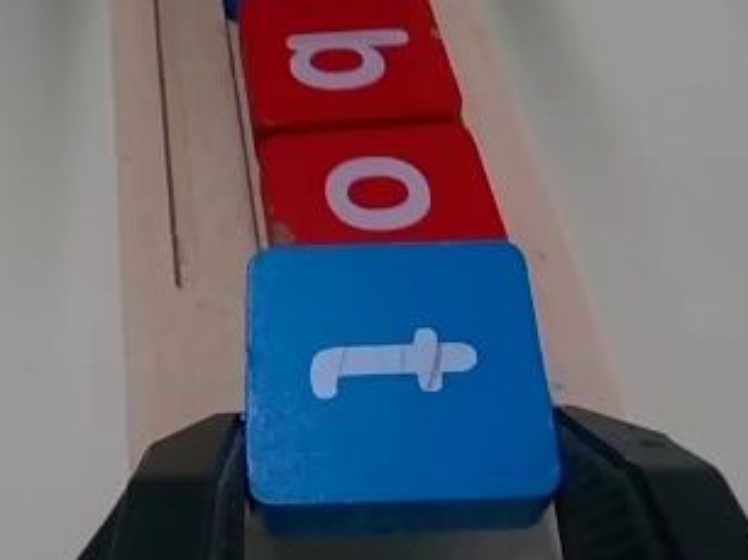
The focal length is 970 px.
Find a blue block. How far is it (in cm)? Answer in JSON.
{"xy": [397, 375], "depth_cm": 9.6}
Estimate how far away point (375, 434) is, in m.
0.092
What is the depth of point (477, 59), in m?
0.160
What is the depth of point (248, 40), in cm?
13.7
